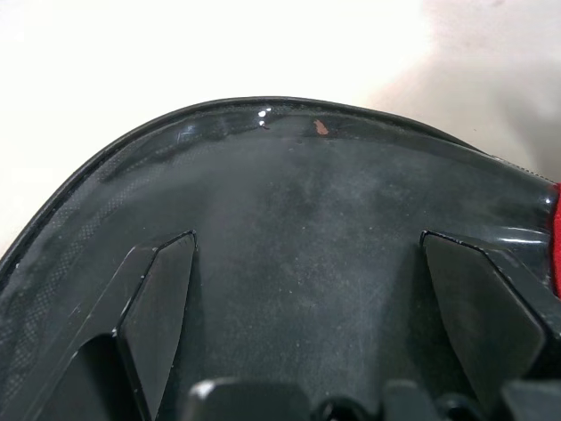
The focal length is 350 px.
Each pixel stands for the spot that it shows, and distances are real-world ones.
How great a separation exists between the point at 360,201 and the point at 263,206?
0.033 m

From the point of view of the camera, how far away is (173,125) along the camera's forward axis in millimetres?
126

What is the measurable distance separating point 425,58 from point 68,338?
8.10 inches

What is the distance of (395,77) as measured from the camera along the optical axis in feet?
0.592

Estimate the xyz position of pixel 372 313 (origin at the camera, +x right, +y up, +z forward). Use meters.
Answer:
(0.026, -0.029, 0.097)

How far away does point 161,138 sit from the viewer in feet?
0.405

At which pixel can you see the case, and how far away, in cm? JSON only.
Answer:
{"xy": [307, 229], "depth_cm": 11.2}

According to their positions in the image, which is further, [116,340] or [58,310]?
[58,310]

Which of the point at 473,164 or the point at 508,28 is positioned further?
the point at 508,28

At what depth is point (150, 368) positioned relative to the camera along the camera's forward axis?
0.066 meters

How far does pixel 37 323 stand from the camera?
86mm

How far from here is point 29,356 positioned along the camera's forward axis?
82 mm

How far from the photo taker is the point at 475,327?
7.6cm

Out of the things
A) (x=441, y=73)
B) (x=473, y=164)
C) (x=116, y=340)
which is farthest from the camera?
(x=441, y=73)

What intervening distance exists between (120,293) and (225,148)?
0.075 m

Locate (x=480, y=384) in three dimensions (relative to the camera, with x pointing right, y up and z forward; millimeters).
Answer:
(43, -37, 74)

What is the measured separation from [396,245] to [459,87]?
0.374ft

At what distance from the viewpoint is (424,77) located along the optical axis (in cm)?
18.1
